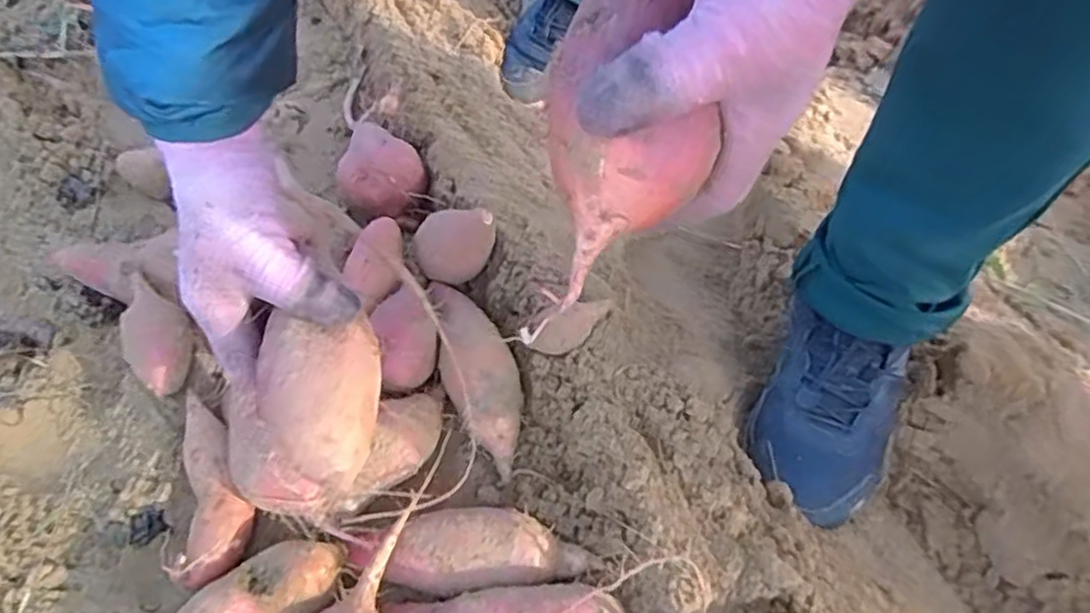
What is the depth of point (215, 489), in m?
0.438
